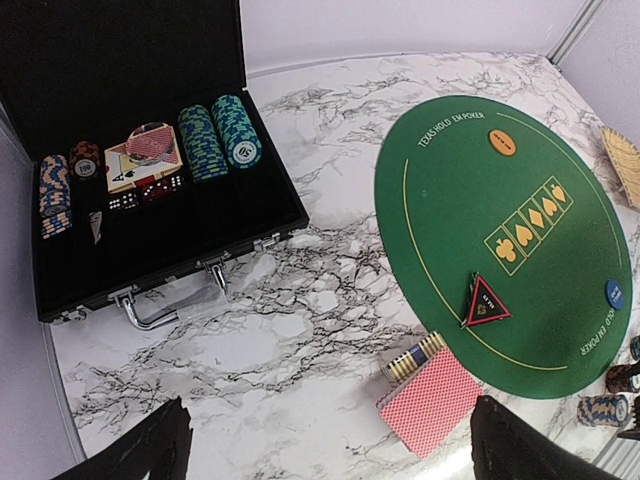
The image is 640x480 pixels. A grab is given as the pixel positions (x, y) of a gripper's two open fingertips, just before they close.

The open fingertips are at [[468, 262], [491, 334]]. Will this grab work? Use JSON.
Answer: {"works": true}

